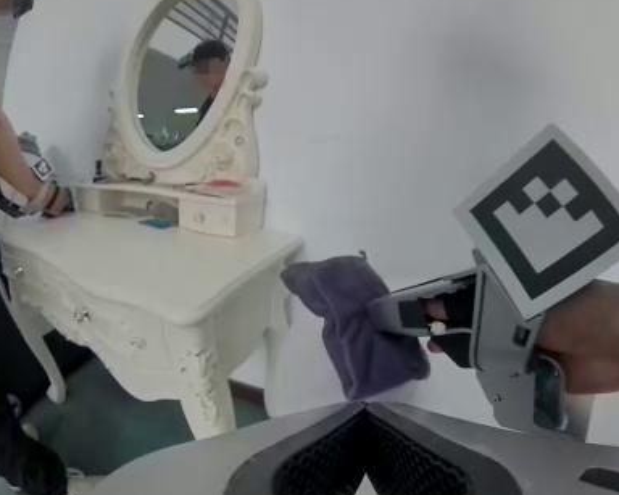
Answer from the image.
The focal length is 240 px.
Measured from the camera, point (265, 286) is fifty-five centimetres away.
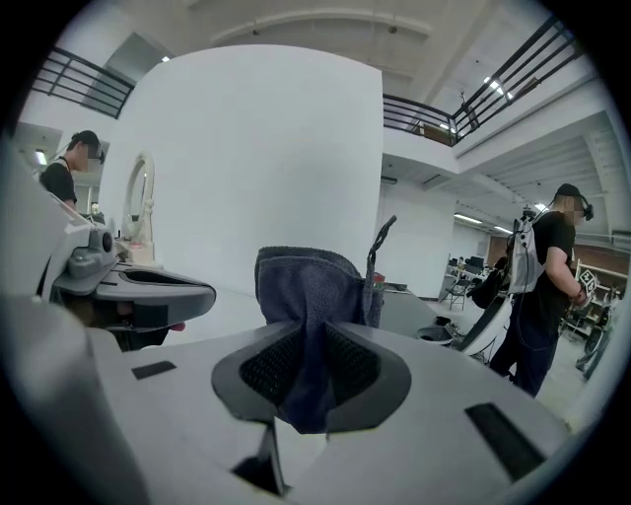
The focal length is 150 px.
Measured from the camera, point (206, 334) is thirty-four centimetres away.
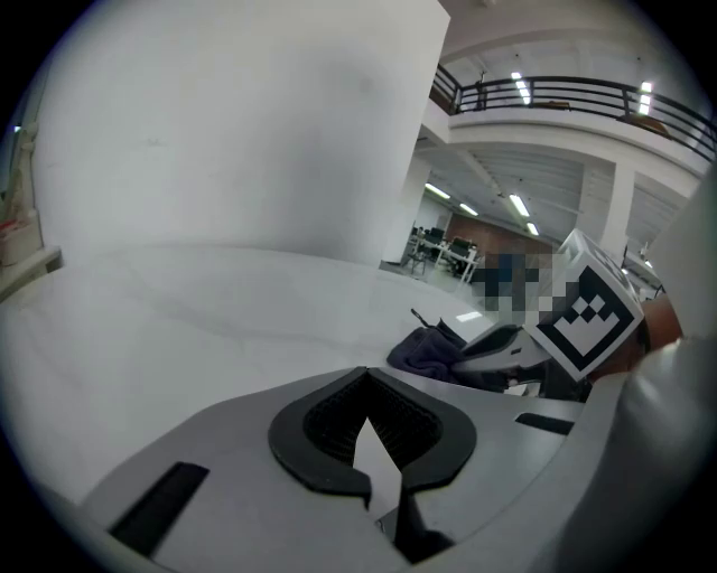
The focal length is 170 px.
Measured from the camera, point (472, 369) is fifteen centimetres away.
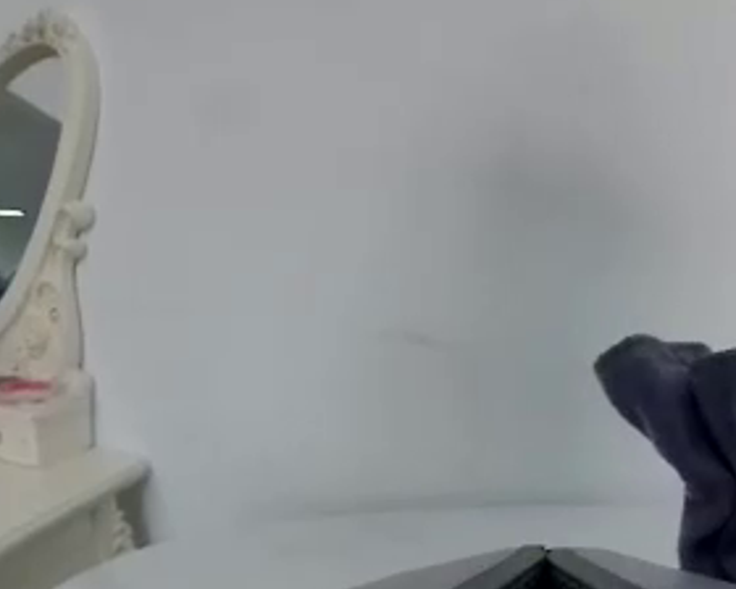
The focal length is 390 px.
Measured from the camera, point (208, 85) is seventy-three centimetres away.
